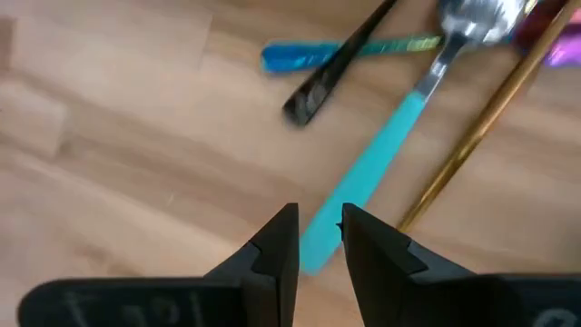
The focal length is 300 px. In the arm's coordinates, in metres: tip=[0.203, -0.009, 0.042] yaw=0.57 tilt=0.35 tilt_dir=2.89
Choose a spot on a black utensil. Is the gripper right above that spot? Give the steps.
Black utensil: pixel (340, 63)
Where the gripper would land: (338, 188)
Gap right in the picture ≈ -0.001 m
Gap up in the picture ≈ 0.066 m
Picture right, in the arm's axes = (cos(yaw), sin(yaw)) = (cos(0.57), sin(0.57)) = (0.842, 0.540)
Picture up, in the arm's axes = (-sin(yaw), cos(yaw)) = (-0.540, 0.842)
Move = gap right × picture right + gap up × picture up = -0.001 × (0.842, 0.540) + 0.066 × (-0.540, 0.842) = (-0.036, 0.055) m
New position = tip + move = (0.203, -0.009) + (-0.036, 0.055) = (0.167, 0.046) m
Length of the move = √((-0.036)² + 0.055²) = 0.066 m
Lined up (within 0.02 m)? 0.066 ≥ 0.02, so no
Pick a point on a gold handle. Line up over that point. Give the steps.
Gold handle: pixel (482, 127)
Where the gripper would land: (338, 188)
Gap right in the picture ≈ 0.069 m
Gap up in the picture ≈ 0.033 m
Picture right, in the arm's axes = (cos(yaw), sin(yaw)) = (cos(0.57), sin(0.57)) = (0.842, 0.540)
Picture up, in the arm's axes = (-sin(yaw), cos(yaw)) = (-0.540, 0.842)
Move = gap right × picture right + gap up × picture up = 0.069 × (0.842, 0.540) + 0.033 × (-0.540, 0.842) = (0.040, 0.065) m
New position = tip + move = (0.203, -0.009) + (0.040, 0.065) = (0.243, 0.056) m
Length of the move = √(0.040² + 0.065²) = 0.076 m
Lined up before moving (within 0.02 m)? 0.076 ≥ 0.02, so no
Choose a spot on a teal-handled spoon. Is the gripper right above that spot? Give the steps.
Teal-handled spoon: pixel (381, 163)
Where the gripper would land: (338, 188)
Gap right in the picture ≈ 0.022 m
Gap up in the picture ≈ 0.013 m
Picture right, in the arm's axes = (cos(yaw), sin(yaw)) = (cos(0.57), sin(0.57)) = (0.842, 0.540)
Picture up, in the arm's axes = (-sin(yaw), cos(yaw)) = (-0.540, 0.842)
Move = gap right × picture right + gap up × picture up = 0.022 × (0.842, 0.540) + 0.013 × (-0.540, 0.842) = (0.012, 0.023) m
New position = tip + move = (0.203, -0.009) + (0.012, 0.023) = (0.215, 0.014) m
Length of the move = √(0.012² + 0.023²) = 0.026 m
Lined up (within 0.02 m)? 0.026 ≥ 0.02, so no
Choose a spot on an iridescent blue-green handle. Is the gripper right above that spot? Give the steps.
Iridescent blue-green handle: pixel (385, 46)
Where the gripper would land: (338, 188)
Gap right in the picture ≈ 0.021 m
Gap up in the picture ≈ 0.074 m
Picture right, in the arm's axes = (cos(yaw), sin(yaw)) = (cos(0.57), sin(0.57)) = (0.842, 0.540)
Picture up, in the arm's axes = (-sin(yaw), cos(yaw)) = (-0.540, 0.842)
Move = gap right × picture right + gap up × picture up = 0.021 × (0.842, 0.540) + 0.074 × (-0.540, 0.842) = (-0.022, 0.074) m
New position = tip + move = (0.203, -0.009) + (-0.022, 0.074) = (0.181, 0.065) m
Length of the move = √((-0.022)² + 0.074²) = 0.077 m
Lined up (within 0.02 m)? 0.077 ≥ 0.02, so no
